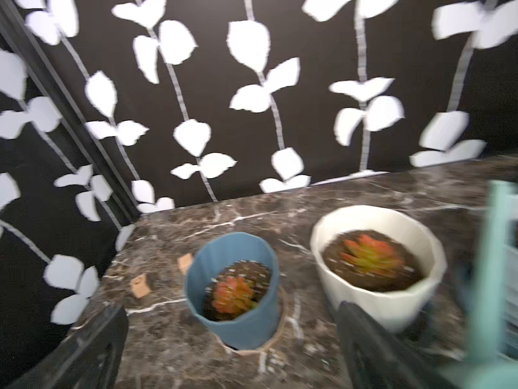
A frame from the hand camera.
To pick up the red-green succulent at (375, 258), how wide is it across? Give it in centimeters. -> 4.7cm
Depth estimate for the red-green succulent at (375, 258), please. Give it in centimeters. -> 28.7cm
